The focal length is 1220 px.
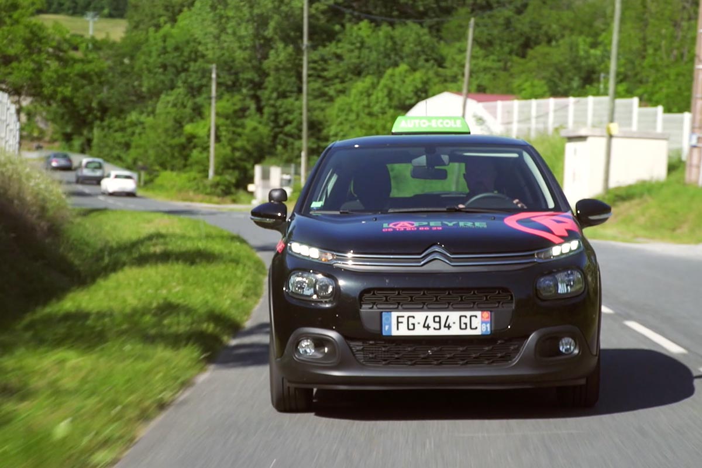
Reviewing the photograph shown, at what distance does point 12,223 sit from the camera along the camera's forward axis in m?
17.4

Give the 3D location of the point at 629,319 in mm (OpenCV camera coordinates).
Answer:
(2465, 754, 10812)

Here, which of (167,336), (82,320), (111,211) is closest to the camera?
(167,336)

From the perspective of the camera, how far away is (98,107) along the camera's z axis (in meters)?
44.9

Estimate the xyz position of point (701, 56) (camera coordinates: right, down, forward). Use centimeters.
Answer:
(893, -453, 3112)

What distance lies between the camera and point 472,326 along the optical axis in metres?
5.93

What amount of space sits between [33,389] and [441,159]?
9.07 feet

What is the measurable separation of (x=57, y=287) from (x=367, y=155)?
8.68 meters

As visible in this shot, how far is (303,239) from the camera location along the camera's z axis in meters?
6.39

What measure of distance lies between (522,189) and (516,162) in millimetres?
260

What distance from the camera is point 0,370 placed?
7.80 m

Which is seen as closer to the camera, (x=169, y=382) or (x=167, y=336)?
(x=169, y=382)

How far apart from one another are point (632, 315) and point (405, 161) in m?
4.43

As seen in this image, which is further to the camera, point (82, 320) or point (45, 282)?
point (45, 282)

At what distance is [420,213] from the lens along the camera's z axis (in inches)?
268

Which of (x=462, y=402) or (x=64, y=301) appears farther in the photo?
(x=64, y=301)

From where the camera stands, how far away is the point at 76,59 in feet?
136

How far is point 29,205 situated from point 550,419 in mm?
14329

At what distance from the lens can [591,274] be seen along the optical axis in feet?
20.5

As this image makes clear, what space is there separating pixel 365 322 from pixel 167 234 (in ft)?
55.4

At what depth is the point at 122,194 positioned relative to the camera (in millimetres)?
66188

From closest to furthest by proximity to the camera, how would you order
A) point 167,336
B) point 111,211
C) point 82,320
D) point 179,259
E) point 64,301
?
point 167,336 → point 82,320 → point 64,301 → point 179,259 → point 111,211

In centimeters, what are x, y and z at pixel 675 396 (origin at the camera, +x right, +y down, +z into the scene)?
(184, 92, 691)
